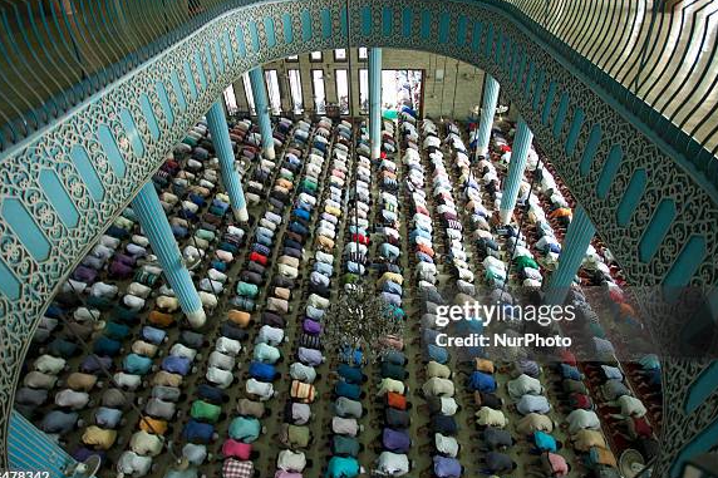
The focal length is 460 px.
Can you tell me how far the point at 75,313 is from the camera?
353 inches

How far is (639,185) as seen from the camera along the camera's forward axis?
4.38 m

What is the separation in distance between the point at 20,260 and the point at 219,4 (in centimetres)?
597

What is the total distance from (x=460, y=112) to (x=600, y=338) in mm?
9454

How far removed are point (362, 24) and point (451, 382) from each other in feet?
26.3

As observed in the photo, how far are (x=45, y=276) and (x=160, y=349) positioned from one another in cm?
472

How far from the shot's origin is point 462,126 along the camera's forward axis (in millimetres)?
15728

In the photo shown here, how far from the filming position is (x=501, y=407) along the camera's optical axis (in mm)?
7834

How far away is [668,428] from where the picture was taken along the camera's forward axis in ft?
12.0

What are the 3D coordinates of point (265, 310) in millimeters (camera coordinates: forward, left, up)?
(9113, 1862, -1423)

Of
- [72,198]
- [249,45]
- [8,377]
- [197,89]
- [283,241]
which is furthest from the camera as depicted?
[283,241]

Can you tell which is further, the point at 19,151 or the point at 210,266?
the point at 210,266

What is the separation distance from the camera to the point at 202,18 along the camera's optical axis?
730 centimetres

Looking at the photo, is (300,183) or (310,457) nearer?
(310,457)

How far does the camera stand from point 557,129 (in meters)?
6.18

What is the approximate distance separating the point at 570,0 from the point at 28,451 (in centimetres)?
868

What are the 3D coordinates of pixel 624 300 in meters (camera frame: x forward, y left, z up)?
(9.12, -5.21, -1.21)

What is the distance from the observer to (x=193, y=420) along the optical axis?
7.33 metres

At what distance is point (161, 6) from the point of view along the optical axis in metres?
6.52

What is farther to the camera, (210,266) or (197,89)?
(210,266)

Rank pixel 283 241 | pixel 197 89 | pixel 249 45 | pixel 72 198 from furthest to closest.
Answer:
pixel 283 241, pixel 249 45, pixel 197 89, pixel 72 198

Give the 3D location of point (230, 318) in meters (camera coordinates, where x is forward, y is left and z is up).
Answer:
(8.85, 2.49, -1.53)

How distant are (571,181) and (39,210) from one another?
5808 mm
